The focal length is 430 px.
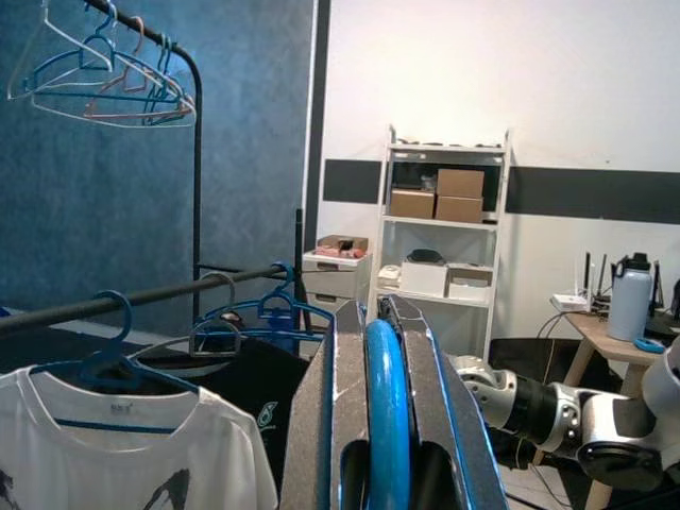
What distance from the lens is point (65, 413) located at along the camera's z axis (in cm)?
46.0

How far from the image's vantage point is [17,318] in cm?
37.6

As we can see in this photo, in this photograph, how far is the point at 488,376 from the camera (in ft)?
1.36

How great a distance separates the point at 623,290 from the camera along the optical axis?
3.670 feet

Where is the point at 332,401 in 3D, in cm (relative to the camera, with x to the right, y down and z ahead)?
(-0.2, 2.5, 7.2)

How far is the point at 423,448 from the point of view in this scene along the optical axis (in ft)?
0.22

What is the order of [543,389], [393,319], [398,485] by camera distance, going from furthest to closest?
[543,389], [393,319], [398,485]

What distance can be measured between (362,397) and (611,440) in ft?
1.26

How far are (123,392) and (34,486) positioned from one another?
11.6cm

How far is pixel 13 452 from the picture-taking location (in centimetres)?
43.7

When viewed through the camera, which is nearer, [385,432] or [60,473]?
[385,432]

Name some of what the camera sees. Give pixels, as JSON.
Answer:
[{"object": "shelf", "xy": [442, 228]}]

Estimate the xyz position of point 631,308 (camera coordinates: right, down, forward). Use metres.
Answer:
(0.755, 0.145, 1.108)

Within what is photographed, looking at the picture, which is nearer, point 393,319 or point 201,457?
point 393,319

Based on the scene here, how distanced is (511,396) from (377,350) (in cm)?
38.3

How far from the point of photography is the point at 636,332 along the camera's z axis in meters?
1.10

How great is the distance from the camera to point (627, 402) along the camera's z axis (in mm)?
368
